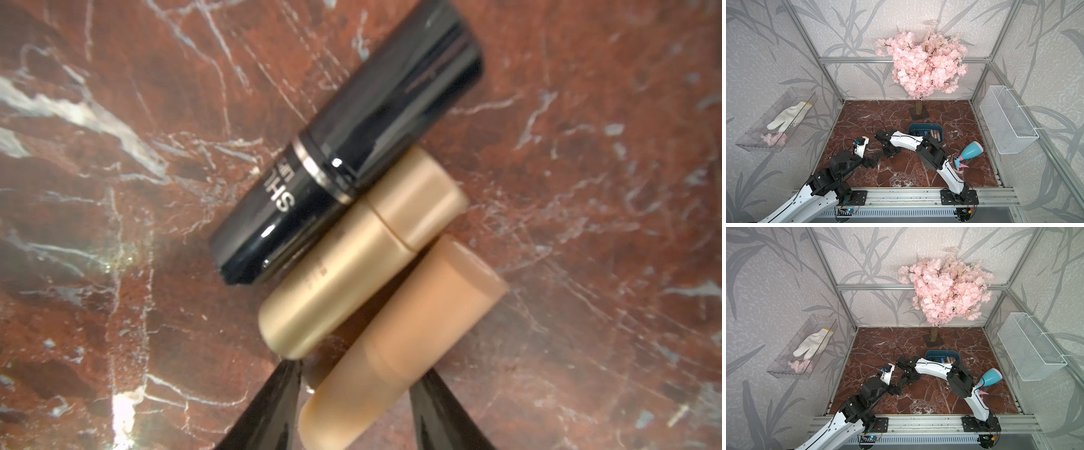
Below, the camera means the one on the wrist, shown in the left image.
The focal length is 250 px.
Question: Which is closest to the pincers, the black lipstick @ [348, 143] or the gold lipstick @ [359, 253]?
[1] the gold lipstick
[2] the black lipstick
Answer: 1

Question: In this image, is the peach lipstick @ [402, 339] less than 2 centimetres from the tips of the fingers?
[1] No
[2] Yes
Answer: 1

